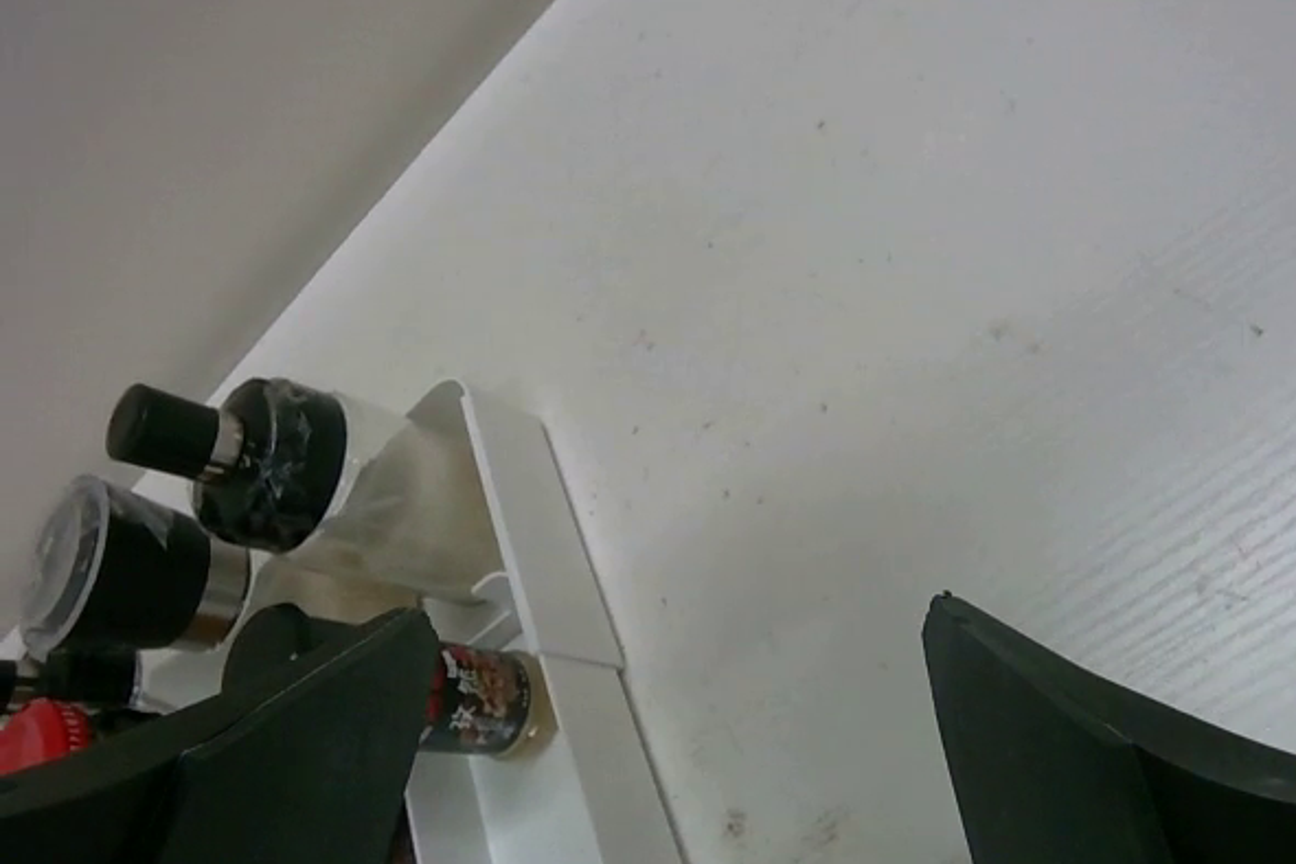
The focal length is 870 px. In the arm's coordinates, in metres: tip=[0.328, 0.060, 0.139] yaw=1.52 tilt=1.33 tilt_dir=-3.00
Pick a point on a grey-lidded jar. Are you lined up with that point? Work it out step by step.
Grey-lidded jar: pixel (121, 569)
Spot straight below the gripper: (951, 708)
Gap right in the image ≈ -0.227 m
Gap up in the image ≈ 0.053 m
Image right, in the arm's axes = (cos(yaw), sin(yaw)) = (cos(1.52), sin(1.52)) = (0.051, 0.999)
Image up, in the arm's axes = (-sin(yaw), cos(yaw)) = (-0.999, 0.051)
Move = gap right × image right + gap up × image up = -0.227 × (0.051, 0.999) + 0.053 × (-0.999, 0.051) = (-0.065, -0.224) m
New position = tip + move = (0.328, 0.060) + (-0.065, -0.224) = (0.263, -0.164) m
Length of the move = √((-0.065)² + (-0.224)²) = 0.233 m
Lined up (within 0.02 m)? 0.233 ≥ 0.02, so no
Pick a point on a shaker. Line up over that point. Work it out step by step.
Shaker: pixel (286, 472)
Spot straight below the gripper: (951, 708)
Gap right in the image ≈ -0.164 m
Gap up in the image ≈ 0.077 m
Image right, in the arm's axes = (cos(yaw), sin(yaw)) = (cos(1.52), sin(1.52)) = (0.051, 0.999)
Image up, in the arm's axes = (-sin(yaw), cos(yaw)) = (-0.999, 0.051)
Move = gap right × image right + gap up × image up = -0.164 × (0.051, 0.999) + 0.077 × (-0.999, 0.051) = (-0.085, -0.160) m
New position = tip + move = (0.328, 0.060) + (-0.085, -0.160) = (0.243, -0.100) m
Length of the move = √((-0.085)² + (-0.160)²) = 0.181 m
Already lined up (within 0.02 m)? 0.181 ≥ 0.02, so no
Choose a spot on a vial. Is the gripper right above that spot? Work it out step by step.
Vial: pixel (483, 698)
Spot straight below the gripper: (951, 708)
Gap right in the image ≈ -0.144 m
Gap up in the image ≈ 0.014 m
Image right, in the arm's axes = (cos(yaw), sin(yaw)) = (cos(1.52), sin(1.52)) = (0.051, 0.999)
Image up, in the arm's axes = (-sin(yaw), cos(yaw)) = (-0.999, 0.051)
Move = gap right × image right + gap up × image up = -0.144 × (0.051, 0.999) + 0.014 × (-0.999, 0.051) = (-0.021, -0.143) m
New position = tip + move = (0.328, 0.060) + (-0.021, -0.143) = (0.307, -0.083) m
Length of the move = √((-0.021)² + (-0.143)²) = 0.145 m
Lined up (within 0.02 m)? 0.145 ≥ 0.02, so no
